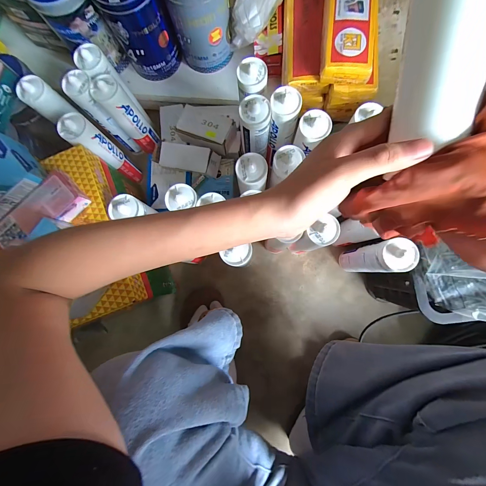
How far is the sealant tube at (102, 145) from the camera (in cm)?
48.5
